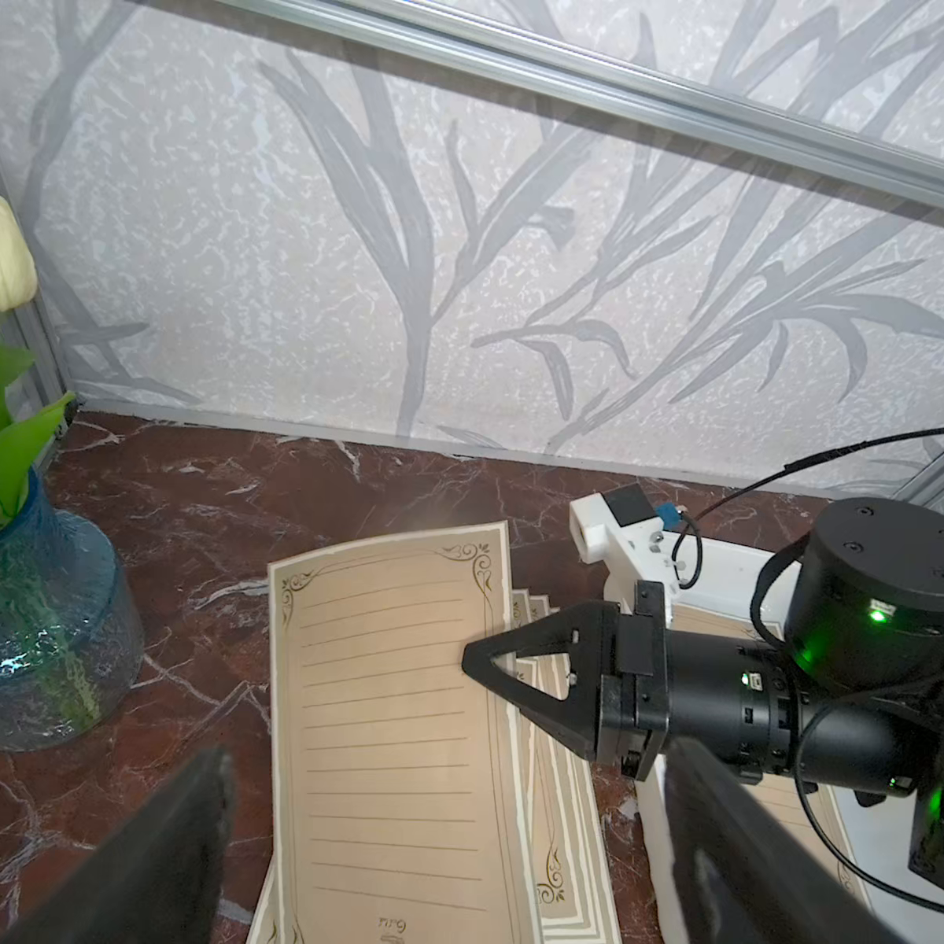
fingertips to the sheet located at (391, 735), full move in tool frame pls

left 3.0 cm / down 15.9 cm / forward 13.0 cm

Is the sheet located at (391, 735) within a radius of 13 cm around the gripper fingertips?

nope

